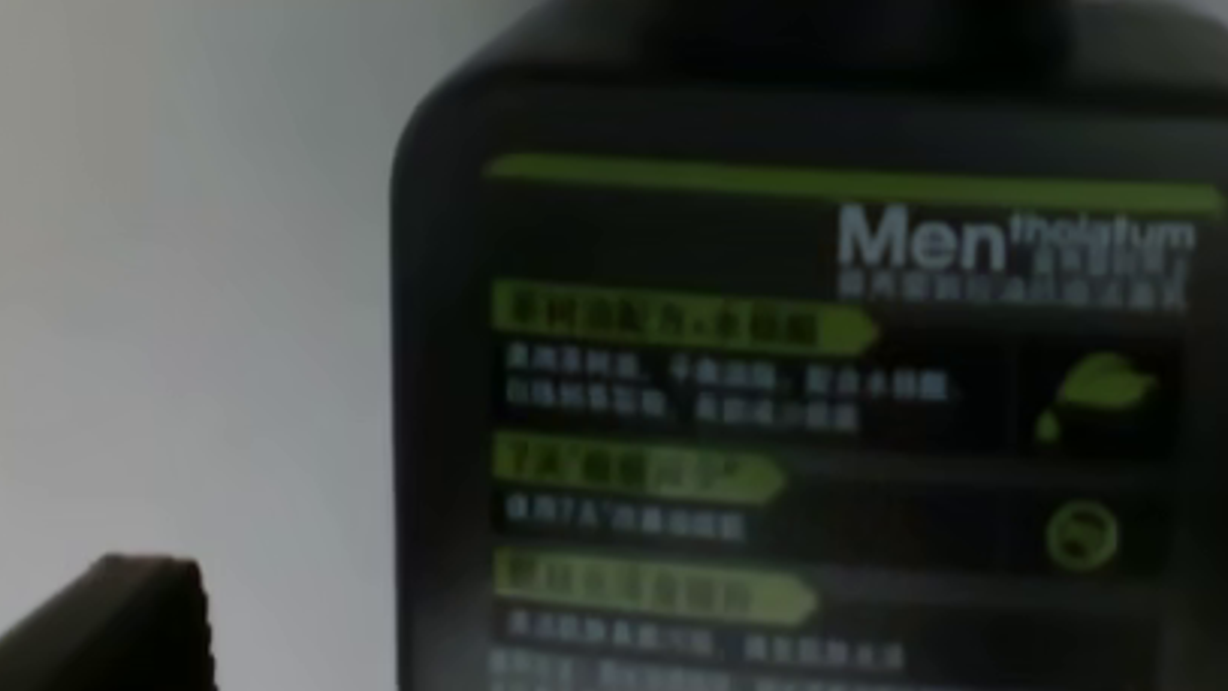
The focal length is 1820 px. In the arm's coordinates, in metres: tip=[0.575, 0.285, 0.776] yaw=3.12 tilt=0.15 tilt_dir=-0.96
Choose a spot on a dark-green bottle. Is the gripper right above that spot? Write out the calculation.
Dark-green bottle: at (837, 426)
Where the gripper would land: (804, 565)
Offset right in the picture ≈ 0.002 m
Offset up in the picture ≈ 0.010 m
Picture right, in the arm's axes = (cos(yaw), sin(yaw)) = (cos(3.12), sin(3.12)) = (-1.000, 0.022)
Picture up, in the arm's axes = (-sin(yaw), cos(yaw)) = (-0.022, -1.000)
Move = offset right × picture right + offset up × picture up = 0.002 × (-1.000, 0.022) + 0.010 × (-0.022, -1.000) = (-0.002, -0.010) m
New position = tip + move = (0.575, 0.285) + (-0.002, -0.010) = (0.573, 0.275) m
Length of the move = √((-0.002)² + (-0.010)²) = 0.010 m
Lined up (within 0.02 m)? 0.010 < 0.02, so yes
